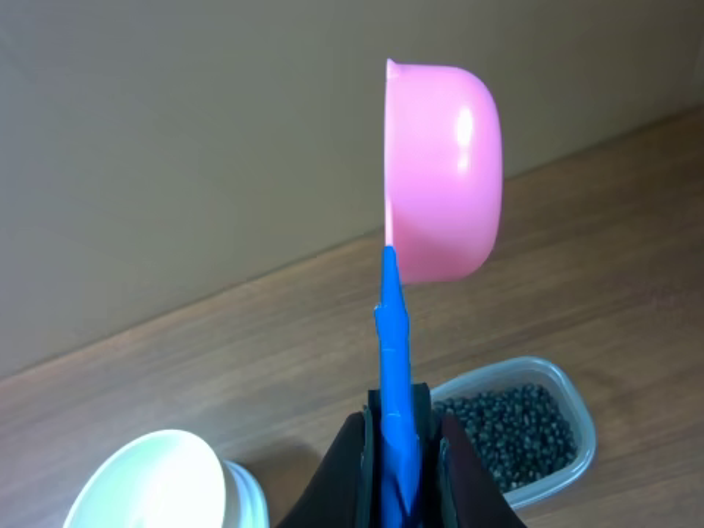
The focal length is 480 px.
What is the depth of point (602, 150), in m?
0.68
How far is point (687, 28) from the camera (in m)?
0.58
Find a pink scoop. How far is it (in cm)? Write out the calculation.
Location: (442, 116)
Edge pixels: (442, 66), (442, 280)
Size in pixels = 280 - 66 = 214 px
Real size ~ 6.7 cm
Depth = focal length * real size / size in pixels = 480 * 6.7 / 214 = 15.0 cm
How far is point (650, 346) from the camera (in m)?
0.50
